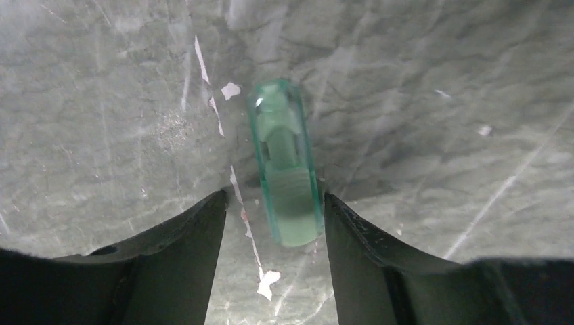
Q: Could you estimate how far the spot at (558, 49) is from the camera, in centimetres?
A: 10.8 centimetres.
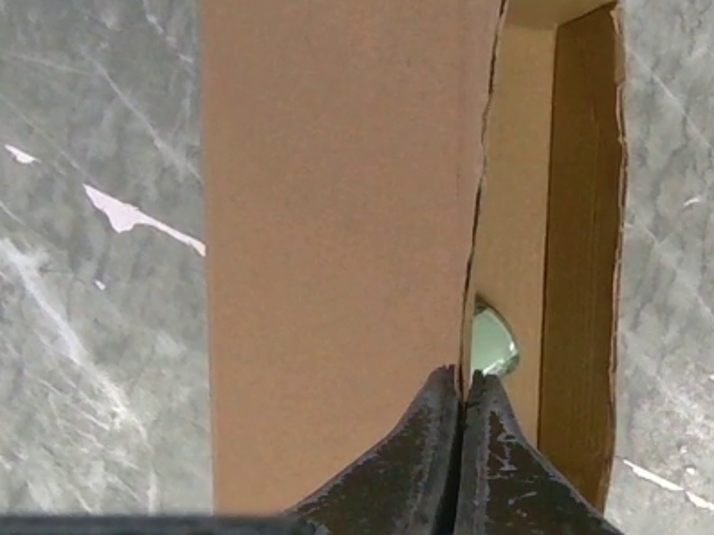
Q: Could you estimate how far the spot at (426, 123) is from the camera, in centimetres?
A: 17.1 centimetres.
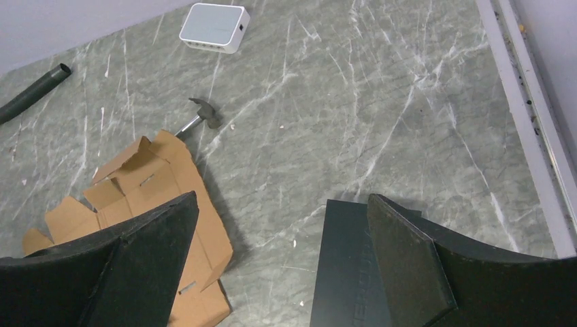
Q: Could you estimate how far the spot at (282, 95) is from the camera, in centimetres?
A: 41.6 centimetres.
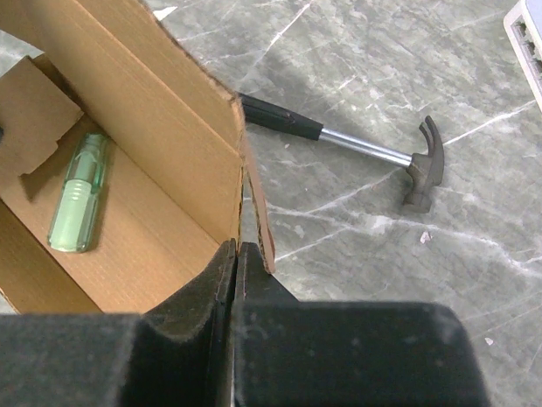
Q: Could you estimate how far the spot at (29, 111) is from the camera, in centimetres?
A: 24.1 centimetres.
